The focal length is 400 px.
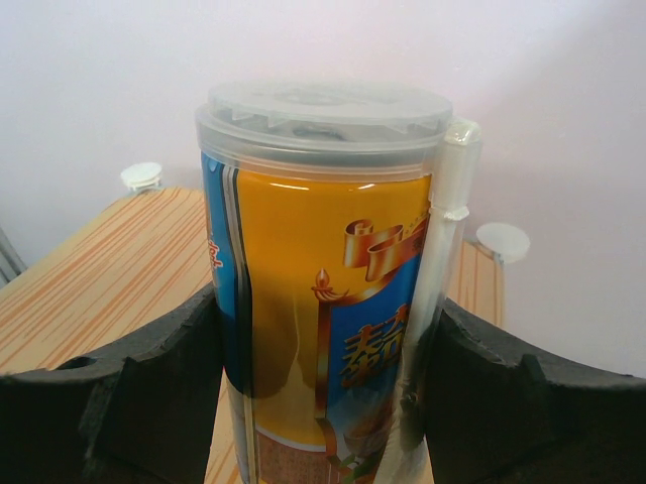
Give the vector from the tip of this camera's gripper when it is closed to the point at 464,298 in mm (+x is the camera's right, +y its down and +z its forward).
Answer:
(86, 18, 88)

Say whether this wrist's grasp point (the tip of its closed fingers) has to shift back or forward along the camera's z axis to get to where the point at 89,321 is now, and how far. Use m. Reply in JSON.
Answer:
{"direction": "forward", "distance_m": 0.081}

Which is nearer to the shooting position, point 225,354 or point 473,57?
point 225,354

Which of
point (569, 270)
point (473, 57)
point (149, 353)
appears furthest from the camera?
point (569, 270)

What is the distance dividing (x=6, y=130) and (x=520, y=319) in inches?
28.21

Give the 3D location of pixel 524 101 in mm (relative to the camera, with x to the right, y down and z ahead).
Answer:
(175, -124, 345)

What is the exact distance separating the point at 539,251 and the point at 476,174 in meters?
0.122

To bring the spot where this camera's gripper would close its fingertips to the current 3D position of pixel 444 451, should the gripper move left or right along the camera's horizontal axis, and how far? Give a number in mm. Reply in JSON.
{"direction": "right", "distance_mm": 33}

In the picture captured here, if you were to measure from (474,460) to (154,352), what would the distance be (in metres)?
0.072

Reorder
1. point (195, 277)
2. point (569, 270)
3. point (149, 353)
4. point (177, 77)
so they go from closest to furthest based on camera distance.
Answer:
point (149, 353) < point (195, 277) < point (177, 77) < point (569, 270)

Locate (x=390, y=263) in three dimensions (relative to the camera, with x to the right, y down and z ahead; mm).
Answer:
(14, 5, 86)

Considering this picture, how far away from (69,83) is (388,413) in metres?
0.512

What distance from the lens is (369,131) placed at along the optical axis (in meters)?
0.082

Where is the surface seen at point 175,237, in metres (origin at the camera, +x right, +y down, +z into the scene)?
(-0.113, -0.003, 0.294)

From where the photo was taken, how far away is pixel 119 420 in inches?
2.44

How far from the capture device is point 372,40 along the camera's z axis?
0.343 metres

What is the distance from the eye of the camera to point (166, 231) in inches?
11.79

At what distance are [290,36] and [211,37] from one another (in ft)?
0.260

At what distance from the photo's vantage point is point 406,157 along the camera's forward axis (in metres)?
0.079

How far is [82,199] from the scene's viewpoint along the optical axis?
0.562 meters

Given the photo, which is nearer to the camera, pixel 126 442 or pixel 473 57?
pixel 126 442

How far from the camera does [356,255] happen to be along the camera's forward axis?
0.083 meters

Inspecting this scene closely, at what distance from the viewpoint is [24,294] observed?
247 mm

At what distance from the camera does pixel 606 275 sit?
0.434 meters

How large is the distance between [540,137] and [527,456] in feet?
1.188

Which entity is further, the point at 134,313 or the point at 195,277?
the point at 195,277

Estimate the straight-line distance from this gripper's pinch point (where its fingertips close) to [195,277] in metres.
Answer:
0.140
